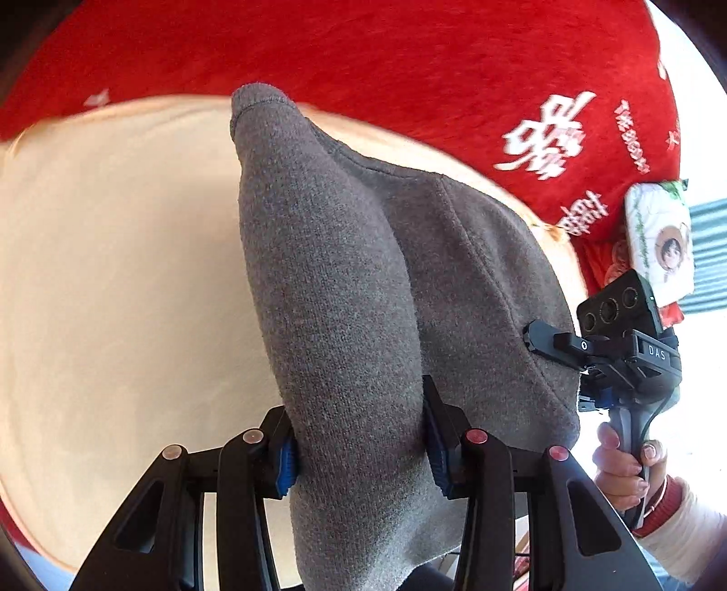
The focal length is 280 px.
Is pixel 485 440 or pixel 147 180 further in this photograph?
pixel 147 180

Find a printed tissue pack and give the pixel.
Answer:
(659, 241)

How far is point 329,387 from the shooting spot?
82 millimetres

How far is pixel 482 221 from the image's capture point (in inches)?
6.80

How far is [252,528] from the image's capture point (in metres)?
0.041

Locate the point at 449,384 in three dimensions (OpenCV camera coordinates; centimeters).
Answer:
(4.5, 4.1, 13.9)

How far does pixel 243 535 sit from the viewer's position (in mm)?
39

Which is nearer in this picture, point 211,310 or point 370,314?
point 370,314

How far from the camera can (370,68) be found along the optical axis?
0.209 meters

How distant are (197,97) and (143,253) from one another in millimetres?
189

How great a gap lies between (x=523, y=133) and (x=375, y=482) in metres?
0.434

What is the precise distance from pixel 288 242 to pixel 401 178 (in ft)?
0.376

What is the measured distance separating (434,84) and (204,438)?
401mm

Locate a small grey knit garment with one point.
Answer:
[346, 296]

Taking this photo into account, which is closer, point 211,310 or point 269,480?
point 269,480

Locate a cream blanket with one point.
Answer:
[114, 273]

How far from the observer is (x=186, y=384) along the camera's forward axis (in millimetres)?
170

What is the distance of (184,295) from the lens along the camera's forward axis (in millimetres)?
184

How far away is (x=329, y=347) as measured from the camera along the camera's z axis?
0.275 ft

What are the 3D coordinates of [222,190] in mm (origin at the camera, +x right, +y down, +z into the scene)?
(-125, -104, 211)
